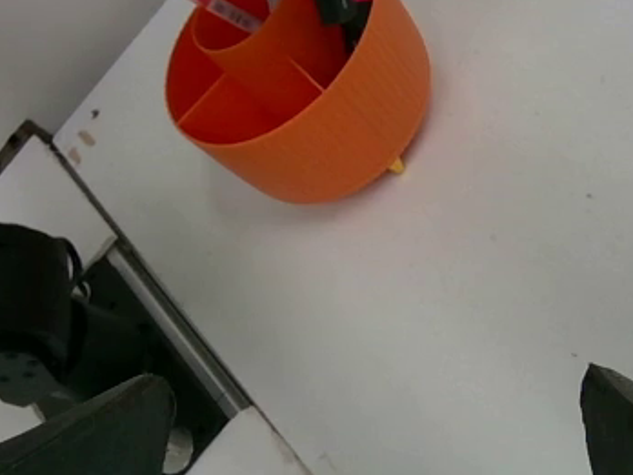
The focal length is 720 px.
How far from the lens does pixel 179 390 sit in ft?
1.55

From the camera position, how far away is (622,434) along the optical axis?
116mm

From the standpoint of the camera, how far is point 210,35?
1.404ft

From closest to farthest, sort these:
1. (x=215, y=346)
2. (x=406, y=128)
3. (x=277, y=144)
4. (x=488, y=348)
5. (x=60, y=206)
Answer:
1. (x=488, y=348)
2. (x=277, y=144)
3. (x=406, y=128)
4. (x=215, y=346)
5. (x=60, y=206)

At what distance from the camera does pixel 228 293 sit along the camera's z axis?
1.604 ft

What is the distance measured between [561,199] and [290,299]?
17.7cm

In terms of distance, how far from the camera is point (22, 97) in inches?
27.68

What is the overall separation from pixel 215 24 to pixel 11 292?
185mm

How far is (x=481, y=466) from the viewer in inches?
13.54

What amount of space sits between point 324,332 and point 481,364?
10.4 centimetres

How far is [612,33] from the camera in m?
0.41

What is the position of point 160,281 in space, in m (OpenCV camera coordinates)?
(-0.110, 0.032, 0.531)

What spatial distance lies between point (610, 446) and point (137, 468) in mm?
86

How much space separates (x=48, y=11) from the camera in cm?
67.5

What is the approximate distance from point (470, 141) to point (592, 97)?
0.07 meters

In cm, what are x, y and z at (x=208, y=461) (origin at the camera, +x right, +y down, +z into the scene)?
(-6.5, 13.6, 43.8)

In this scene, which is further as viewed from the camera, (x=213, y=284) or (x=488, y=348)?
(x=213, y=284)

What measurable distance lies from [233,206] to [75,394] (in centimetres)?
16.3

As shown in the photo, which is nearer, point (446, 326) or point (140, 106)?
point (446, 326)

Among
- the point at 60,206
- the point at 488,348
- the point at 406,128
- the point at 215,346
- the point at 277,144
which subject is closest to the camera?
the point at 488,348

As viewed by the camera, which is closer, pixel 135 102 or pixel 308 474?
pixel 308 474

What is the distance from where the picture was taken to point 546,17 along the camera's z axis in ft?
1.44

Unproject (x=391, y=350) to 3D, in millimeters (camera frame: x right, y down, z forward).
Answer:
(43, 64, 400)
